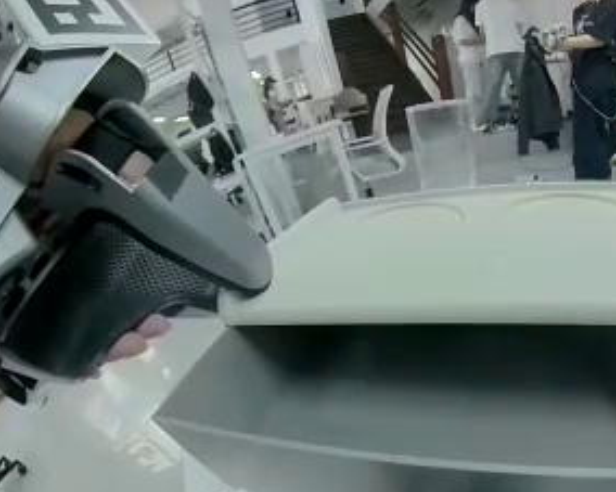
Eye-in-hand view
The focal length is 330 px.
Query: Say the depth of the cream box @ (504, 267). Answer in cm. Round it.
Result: 12 cm
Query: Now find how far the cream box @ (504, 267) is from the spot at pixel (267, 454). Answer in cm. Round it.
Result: 12 cm
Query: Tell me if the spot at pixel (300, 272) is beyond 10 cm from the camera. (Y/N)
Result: Y
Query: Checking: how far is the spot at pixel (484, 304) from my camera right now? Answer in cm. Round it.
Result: 10 cm
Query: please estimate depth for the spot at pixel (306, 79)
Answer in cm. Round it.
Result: 479 cm
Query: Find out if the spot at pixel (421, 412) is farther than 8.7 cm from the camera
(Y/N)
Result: Y
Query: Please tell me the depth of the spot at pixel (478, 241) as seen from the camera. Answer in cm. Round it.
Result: 14 cm
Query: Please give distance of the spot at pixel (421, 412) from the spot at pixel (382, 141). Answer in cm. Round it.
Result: 220 cm
